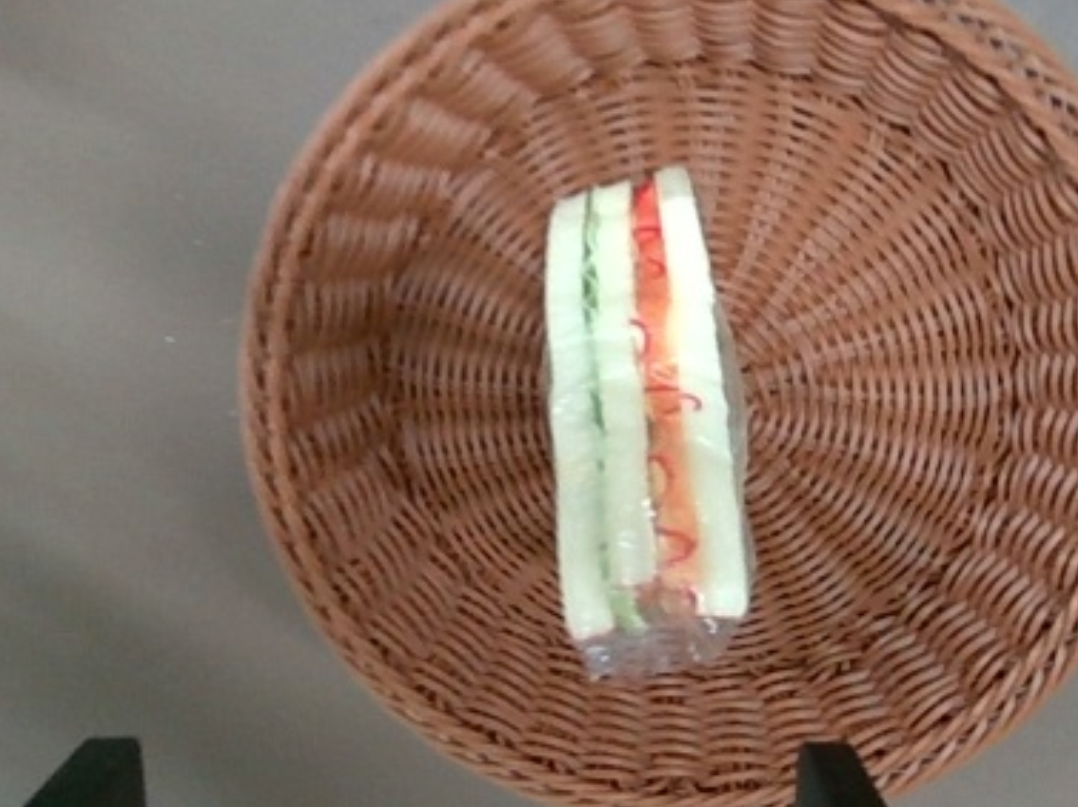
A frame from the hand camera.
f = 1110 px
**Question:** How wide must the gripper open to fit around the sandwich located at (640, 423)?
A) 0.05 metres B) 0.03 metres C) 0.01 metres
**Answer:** A) 0.05 metres

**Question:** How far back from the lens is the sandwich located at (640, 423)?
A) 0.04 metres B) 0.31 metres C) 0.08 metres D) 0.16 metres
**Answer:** B) 0.31 metres

